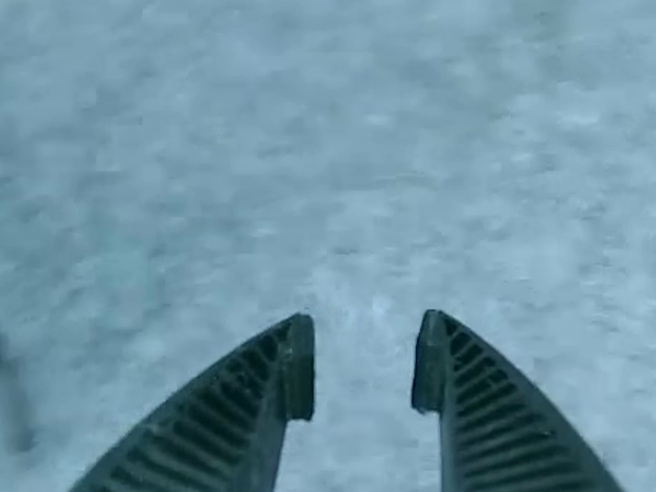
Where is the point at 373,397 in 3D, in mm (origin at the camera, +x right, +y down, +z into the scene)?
(14, 45, 195)

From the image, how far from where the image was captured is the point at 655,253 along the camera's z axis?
19.8cm

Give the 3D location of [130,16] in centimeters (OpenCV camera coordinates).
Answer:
(-5.4, -6.3, 18.0)

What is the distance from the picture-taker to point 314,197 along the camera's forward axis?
188 millimetres

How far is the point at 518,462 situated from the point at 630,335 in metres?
0.129

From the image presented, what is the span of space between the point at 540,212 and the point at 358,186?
2.21 inches

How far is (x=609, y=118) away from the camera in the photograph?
0.632 ft

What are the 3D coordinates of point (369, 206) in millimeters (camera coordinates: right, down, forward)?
(12, -12, 189)

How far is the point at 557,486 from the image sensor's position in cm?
8.6

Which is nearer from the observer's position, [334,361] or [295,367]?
[295,367]

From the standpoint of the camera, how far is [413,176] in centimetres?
19.0

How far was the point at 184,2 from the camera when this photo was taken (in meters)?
0.181

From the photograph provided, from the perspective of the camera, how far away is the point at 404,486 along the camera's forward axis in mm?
198

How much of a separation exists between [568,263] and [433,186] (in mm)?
49

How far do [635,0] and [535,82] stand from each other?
4.0 cm

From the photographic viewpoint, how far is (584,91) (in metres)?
0.191

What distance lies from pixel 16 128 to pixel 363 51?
3.83 inches

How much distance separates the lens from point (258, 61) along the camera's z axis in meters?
0.183

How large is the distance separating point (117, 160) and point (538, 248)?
12.5 cm

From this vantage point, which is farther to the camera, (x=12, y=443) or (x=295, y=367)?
(x=12, y=443)
